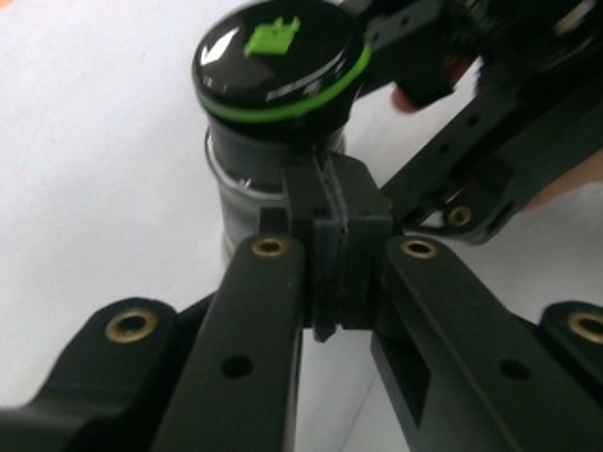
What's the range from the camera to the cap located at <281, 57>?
I'd estimate 3.8 in.
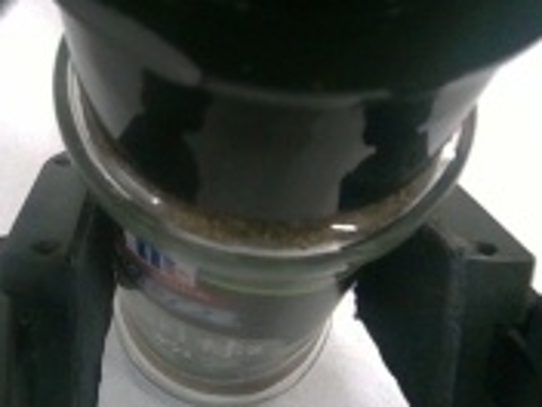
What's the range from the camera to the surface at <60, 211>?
I'd estimate 3.1 in.
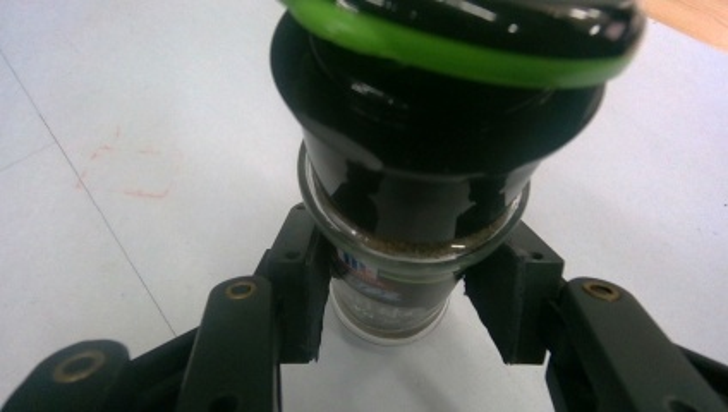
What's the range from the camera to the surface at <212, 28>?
I'd estimate 8.5 in.
